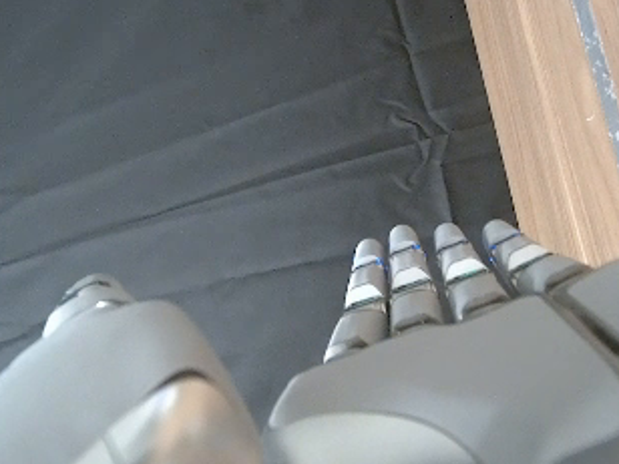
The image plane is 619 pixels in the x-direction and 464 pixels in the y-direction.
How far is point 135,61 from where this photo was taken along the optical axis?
2.136 ft

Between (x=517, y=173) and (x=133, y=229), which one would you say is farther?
(x=133, y=229)

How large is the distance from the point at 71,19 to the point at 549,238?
71.1cm

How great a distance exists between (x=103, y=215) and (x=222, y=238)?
17.5 cm

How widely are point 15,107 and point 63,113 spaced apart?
84mm

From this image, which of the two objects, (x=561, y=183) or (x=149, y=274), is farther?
(x=149, y=274)

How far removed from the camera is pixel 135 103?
0.641m

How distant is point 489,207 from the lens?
1.636ft

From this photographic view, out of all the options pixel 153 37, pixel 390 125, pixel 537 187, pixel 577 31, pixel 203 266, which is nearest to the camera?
pixel 577 31

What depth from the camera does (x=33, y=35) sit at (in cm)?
70.6

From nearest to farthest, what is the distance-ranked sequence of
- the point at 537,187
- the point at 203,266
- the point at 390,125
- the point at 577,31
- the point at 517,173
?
1. the point at 577,31
2. the point at 537,187
3. the point at 517,173
4. the point at 390,125
5. the point at 203,266

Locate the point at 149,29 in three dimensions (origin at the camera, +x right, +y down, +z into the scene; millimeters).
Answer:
(-224, -267, 652)

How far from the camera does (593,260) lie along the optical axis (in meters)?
0.310

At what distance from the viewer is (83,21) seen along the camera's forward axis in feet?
2.248

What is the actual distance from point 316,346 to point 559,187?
1.026 feet

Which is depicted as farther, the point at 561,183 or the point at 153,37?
the point at 153,37

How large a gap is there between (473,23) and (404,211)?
22.3 centimetres

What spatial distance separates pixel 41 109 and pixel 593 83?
0.708m

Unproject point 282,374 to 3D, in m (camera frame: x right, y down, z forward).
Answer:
(-0.029, 0.154, 0.540)

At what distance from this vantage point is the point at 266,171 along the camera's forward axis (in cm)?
57.6

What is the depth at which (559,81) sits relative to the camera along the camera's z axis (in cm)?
30.4

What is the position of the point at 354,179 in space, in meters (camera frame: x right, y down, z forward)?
(0.058, -0.060, 0.544)

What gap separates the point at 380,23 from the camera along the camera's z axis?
56.0 centimetres
